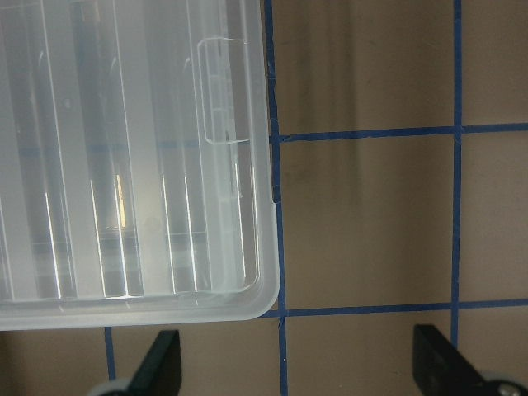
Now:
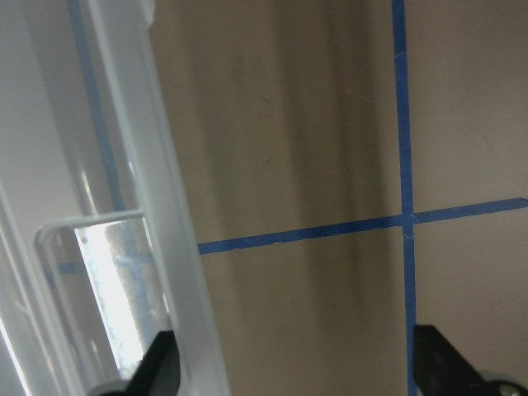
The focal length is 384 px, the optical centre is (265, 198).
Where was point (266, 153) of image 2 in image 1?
[368, 76]
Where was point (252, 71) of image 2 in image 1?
[365, 23]
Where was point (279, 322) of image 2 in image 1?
[364, 195]
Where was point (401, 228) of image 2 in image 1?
[453, 135]
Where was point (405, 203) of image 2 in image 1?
[456, 118]
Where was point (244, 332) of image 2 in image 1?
[340, 200]
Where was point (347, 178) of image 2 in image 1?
[419, 97]
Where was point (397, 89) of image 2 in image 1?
[454, 42]
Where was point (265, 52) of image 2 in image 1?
[374, 13]
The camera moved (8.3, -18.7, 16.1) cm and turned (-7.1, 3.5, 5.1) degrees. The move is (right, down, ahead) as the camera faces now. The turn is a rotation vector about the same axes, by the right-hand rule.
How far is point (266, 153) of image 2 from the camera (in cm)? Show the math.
Same point in image 1: (368, 76)
Lens distortion: small
Without the rotation = (368, 76) rotated by (7.1, -3.5, -5.1) degrees = (334, 15)
Parallax in y = 15 − 153 = -138 px
Pixels from centre = 15 − 198 = -183 px
Depth = (focal length × move down − pixels from centre × move ahead) ÷ parallax = (384 × (-18.7) − (-183) × 16.1) ÷ (-138) = (-7180.8 − (-2946.3)) ÷ (-138) = -4234.5 ÷ (-138) = 30.7 cm
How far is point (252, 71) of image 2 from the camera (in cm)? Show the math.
Same point in image 1: (365, 23)
Lens distortion: small
Without the rotation = (365, 23) rotated by (7.1, -3.5, -5.1) degrees = (327, -43)
Parallax in y = -43 − 71 = -114 px
Pixels from centre = -43 − 198 = -241 px
Depth = (focal length × move down − pixels from centre × move ahead) ÷ parallax = (384 × (-18.7) − (-241) × 16.1) ÷ (-114) = (-7180.8 − (-3880.1)) ÷ (-114) = -3300.7 ÷ (-114) = 29.0 cm
